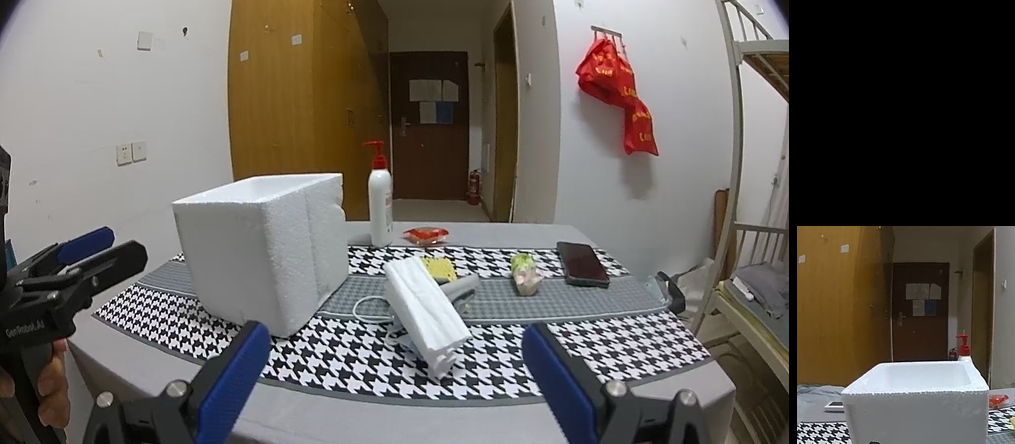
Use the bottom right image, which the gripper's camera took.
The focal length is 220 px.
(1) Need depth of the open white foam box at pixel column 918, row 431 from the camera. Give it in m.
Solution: around 0.235 meters
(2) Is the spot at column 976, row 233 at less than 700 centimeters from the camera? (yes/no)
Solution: yes
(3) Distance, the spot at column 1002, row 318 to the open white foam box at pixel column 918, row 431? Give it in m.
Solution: around 1.942 meters
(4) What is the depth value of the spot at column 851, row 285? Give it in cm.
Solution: around 152.6 centimeters
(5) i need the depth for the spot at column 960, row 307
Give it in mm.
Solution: around 3803 millimeters
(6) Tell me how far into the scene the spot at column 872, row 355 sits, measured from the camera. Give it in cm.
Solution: around 224.5 centimeters
